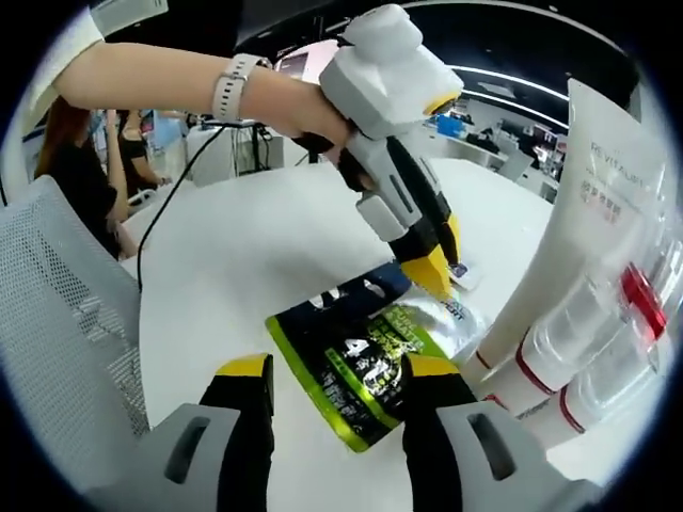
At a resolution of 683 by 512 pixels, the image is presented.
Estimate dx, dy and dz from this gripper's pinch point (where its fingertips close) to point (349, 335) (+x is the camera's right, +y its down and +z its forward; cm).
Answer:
(-0.3, 0.1, 2.8)

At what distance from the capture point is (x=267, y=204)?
32.5cm

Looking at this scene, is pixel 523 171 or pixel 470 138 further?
pixel 470 138

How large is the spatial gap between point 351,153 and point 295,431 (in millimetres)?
168

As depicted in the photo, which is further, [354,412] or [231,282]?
[231,282]

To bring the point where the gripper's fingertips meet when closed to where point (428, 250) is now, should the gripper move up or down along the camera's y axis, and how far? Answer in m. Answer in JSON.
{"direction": "up", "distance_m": 0.060}

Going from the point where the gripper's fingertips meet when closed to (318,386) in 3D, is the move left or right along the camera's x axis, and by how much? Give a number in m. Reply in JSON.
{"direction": "left", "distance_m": 0.024}

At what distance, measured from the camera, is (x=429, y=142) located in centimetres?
222.0

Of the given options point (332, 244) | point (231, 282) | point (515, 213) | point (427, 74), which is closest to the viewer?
point (427, 74)

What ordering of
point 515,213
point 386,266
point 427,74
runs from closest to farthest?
1. point 427,74
2. point 386,266
3. point 515,213

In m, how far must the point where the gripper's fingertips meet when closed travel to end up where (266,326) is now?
0.072

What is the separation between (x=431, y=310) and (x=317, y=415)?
0.403 feet

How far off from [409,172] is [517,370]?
161 millimetres

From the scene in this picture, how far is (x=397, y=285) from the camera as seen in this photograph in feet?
0.649

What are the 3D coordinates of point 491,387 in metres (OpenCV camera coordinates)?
(0.067, 0.057, 0.069)

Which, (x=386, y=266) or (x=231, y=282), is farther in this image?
(x=386, y=266)

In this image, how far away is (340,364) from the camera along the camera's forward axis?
138 millimetres

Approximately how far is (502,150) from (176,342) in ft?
11.365

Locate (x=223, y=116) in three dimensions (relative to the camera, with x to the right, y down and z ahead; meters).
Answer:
(-0.089, -0.109, 0.134)

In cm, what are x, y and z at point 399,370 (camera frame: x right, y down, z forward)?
(4.1, 7.6, 13.4)

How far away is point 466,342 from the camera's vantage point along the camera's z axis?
0.150 m

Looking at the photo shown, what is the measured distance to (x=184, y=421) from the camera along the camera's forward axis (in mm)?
45

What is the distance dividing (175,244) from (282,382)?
221mm

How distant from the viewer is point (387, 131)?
0.391 ft

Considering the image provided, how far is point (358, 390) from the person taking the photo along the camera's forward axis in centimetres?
12.3

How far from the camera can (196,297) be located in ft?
0.570

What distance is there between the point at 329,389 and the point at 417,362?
0.199ft
